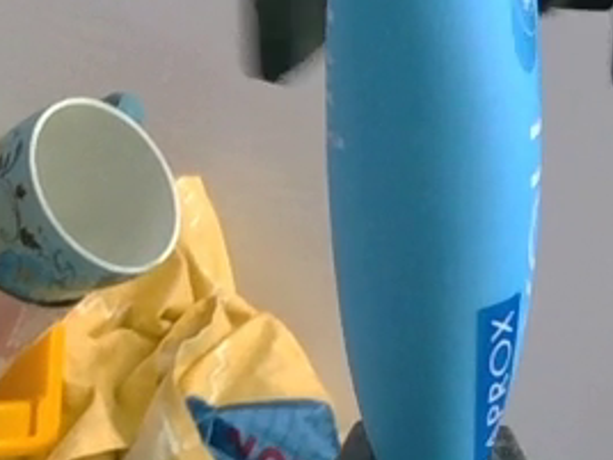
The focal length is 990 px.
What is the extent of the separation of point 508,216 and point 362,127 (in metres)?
0.018

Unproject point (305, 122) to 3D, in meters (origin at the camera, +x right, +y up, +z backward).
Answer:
(0.003, 0.072, -0.687)

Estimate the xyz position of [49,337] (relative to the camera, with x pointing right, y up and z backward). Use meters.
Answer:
(-0.131, -0.057, -0.532)

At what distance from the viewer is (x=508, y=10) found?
0.318 feet

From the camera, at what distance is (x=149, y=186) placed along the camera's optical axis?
0.473 meters

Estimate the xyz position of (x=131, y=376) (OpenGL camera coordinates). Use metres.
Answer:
(-0.098, -0.086, -0.584)

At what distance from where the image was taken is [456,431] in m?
0.107

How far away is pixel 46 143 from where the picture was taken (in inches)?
17.35

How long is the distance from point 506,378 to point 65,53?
0.641 metres

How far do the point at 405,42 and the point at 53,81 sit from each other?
653 millimetres

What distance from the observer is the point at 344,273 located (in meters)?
0.107

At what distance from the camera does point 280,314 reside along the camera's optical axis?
28.55 inches

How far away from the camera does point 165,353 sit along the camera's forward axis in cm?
59.7

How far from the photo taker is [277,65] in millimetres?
130

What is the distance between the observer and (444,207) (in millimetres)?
99
